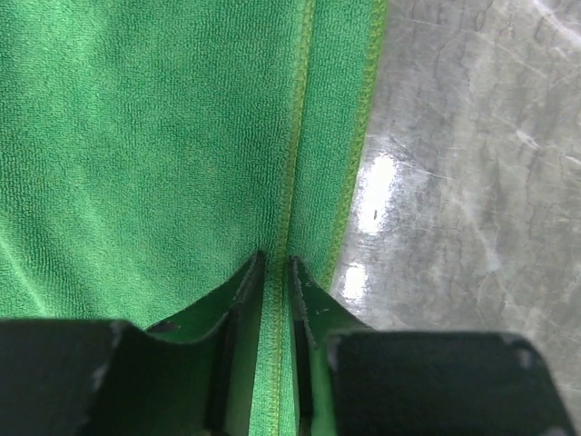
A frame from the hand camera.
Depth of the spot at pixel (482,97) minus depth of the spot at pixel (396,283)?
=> Approximately -2.4cm.
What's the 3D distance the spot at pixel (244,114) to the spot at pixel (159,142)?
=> Approximately 3.5cm.
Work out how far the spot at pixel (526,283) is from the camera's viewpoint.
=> Approximately 15.6cm.
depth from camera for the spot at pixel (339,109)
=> Approximately 13.4cm.
